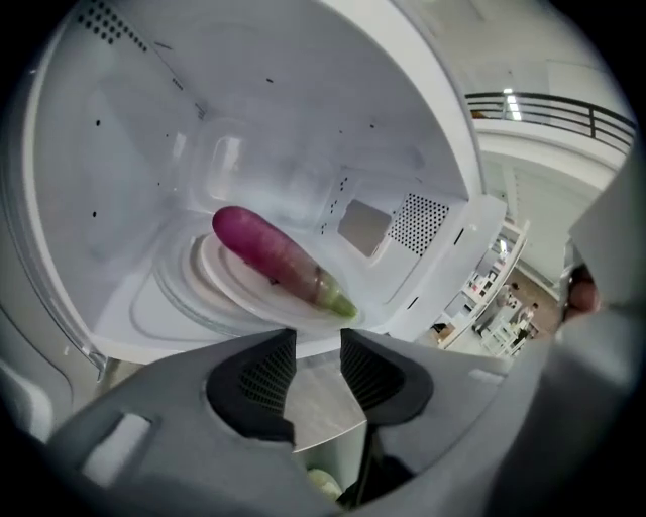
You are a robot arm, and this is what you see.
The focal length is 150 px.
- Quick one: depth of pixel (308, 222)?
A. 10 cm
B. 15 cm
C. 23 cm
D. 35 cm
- D.
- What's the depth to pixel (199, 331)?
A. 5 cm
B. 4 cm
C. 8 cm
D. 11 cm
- C.
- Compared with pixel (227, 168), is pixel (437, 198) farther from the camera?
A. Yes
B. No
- B.
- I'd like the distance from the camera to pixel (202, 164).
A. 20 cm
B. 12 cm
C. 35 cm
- A.
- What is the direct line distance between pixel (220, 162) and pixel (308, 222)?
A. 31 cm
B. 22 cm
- B.
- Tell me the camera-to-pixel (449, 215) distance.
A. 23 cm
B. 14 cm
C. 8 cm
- B.
